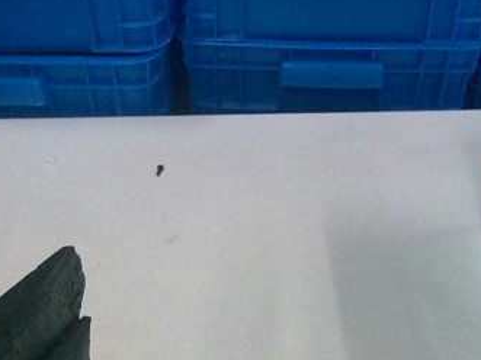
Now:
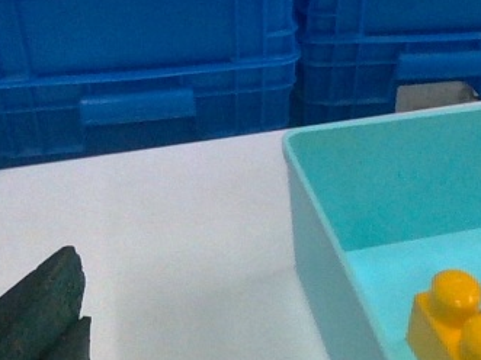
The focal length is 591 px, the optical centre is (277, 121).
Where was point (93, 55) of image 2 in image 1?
[300, 24]
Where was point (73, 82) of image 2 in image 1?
[279, 46]
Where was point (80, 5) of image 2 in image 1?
out of view
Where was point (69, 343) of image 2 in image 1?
on the gripper
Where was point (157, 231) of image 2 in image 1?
[356, 180]
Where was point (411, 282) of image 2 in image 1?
out of view
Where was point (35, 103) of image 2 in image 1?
[243, 62]
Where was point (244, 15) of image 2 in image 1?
out of view
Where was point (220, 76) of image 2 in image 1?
[408, 54]
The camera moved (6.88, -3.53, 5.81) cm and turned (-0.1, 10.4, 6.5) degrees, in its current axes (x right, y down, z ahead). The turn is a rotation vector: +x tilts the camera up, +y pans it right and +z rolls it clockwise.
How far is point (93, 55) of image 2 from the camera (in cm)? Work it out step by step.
Match in image 1: (300, 24)
Lens distortion: small
Corrected for the turn = (300, 24) rotated by (0.1, -10.4, -6.5) degrees = (181, 26)
Shift in x = 181 - 93 = 88 px
Pixels from centre = 181 - 277 = -96 px
Depth = (focal length * move right - pixels from centre * move ahead) / shift = (591 * 6.88 - (-96) * 5.81) / 88 = (4066.08 - (-557.76)) / 88 = 4623.84 / 88 = 52.5 cm
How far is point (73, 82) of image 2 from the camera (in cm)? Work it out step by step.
Match in image 1: (279, 46)
Lens distortion: small
Corrected for the turn = (279, 46) rotated by (0.1, -10.4, -6.5) degrees = (162, 50)
Shift in x = 162 - 73 = 89 px
Pixels from centre = 162 - 277 = -115 px
Depth = (focal length * move right - pixels from centre * move ahead) / shift = (591 * 6.88 - (-115) * 5.81) / 89 = (4066.08 - (-668.15)) / 89 = 4734.23 / 89 = 53.2 cm
